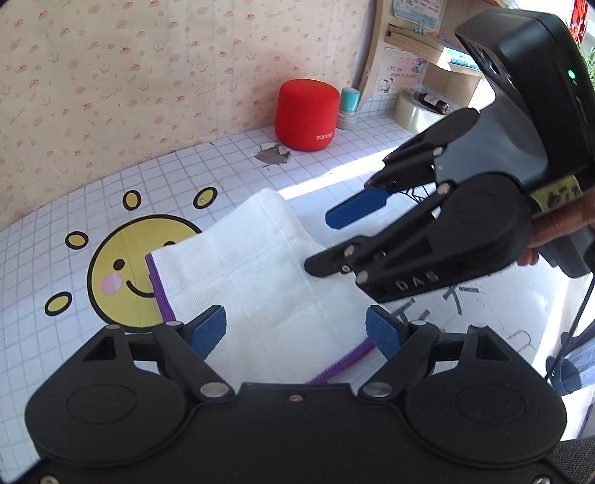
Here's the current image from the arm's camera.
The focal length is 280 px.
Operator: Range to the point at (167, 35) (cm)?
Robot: That's 19.5 cm.
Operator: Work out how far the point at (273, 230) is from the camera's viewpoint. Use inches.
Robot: Around 7.9 in.
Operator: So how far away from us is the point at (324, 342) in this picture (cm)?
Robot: It's 18.0 cm away.
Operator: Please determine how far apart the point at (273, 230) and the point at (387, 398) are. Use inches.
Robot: It comes to 6.2 in.
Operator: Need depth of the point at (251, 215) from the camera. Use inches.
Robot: Close to 8.1 in.
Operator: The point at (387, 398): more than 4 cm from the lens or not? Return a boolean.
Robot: true
